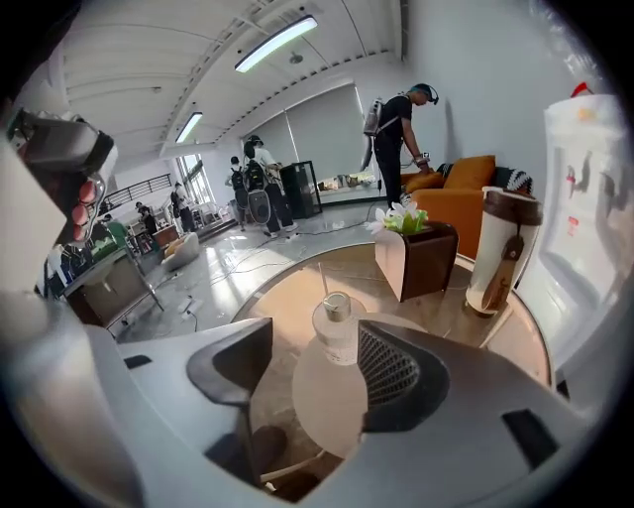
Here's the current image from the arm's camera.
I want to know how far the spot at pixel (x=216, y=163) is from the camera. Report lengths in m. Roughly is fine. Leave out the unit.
4.25

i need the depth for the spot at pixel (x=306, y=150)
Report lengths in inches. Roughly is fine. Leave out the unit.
124

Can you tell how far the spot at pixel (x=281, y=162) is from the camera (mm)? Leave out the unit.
3534

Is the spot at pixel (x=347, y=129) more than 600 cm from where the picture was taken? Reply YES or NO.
NO

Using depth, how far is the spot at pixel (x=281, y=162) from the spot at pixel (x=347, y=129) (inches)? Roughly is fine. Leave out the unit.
73

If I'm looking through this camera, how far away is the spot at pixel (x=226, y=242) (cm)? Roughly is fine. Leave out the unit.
276

